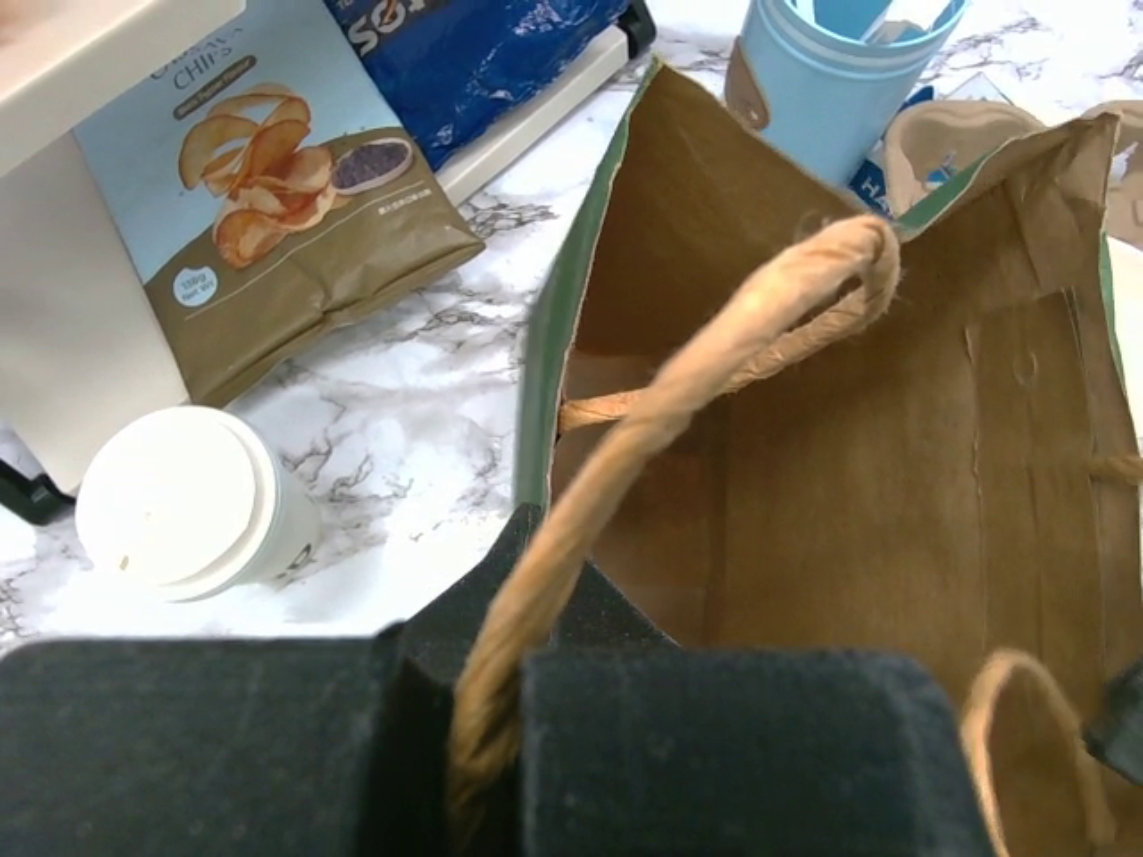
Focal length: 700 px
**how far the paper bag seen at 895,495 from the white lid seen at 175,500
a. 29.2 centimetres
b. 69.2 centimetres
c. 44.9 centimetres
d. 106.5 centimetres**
a

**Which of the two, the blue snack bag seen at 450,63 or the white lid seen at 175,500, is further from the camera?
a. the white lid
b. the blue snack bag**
b

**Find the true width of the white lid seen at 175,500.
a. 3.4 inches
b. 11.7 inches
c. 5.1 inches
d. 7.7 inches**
a

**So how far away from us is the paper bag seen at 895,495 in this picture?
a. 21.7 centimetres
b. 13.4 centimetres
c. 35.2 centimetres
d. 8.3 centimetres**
a

